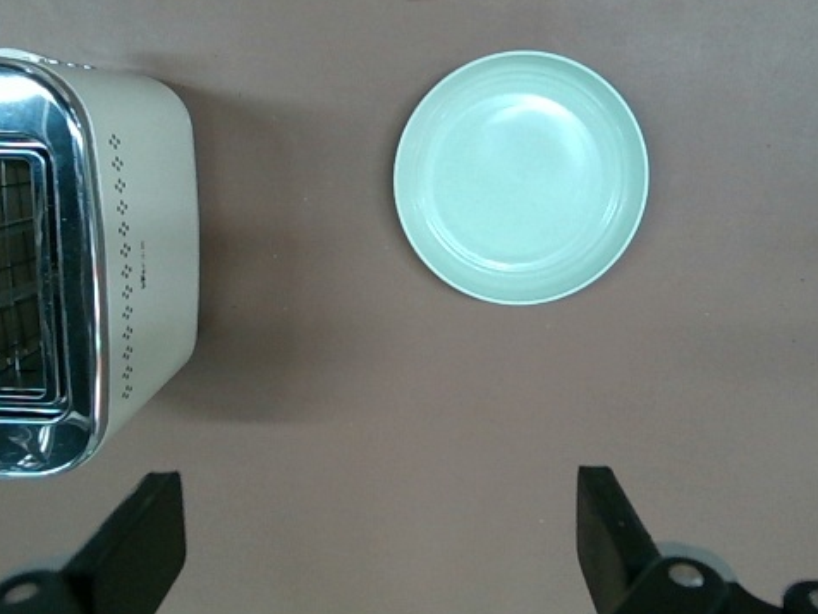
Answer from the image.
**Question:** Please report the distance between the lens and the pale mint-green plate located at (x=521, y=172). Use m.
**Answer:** 0.536

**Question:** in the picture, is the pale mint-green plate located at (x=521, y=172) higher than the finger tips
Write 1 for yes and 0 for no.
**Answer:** 1

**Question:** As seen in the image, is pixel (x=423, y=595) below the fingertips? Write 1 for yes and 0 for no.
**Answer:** 1

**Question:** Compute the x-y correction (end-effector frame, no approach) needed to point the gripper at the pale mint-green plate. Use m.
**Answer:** 0.086 right, 0.077 up

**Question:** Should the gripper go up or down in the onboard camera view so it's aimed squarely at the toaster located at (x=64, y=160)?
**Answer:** up

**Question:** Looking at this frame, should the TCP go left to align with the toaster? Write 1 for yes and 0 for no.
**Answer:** 1

